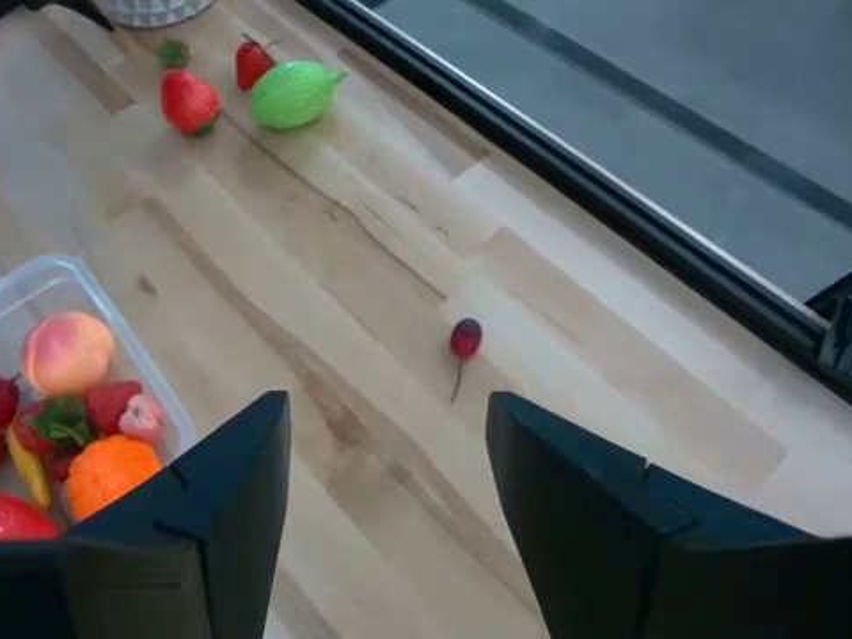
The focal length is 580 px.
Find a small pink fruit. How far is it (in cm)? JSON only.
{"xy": [70, 343], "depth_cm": 34.3}
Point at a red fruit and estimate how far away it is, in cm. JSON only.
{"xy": [109, 398], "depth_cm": 34.0}
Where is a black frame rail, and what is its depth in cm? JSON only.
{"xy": [822, 343], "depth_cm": 34.4}
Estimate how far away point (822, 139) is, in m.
1.515
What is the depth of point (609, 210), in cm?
41.1
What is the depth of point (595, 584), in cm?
7.1
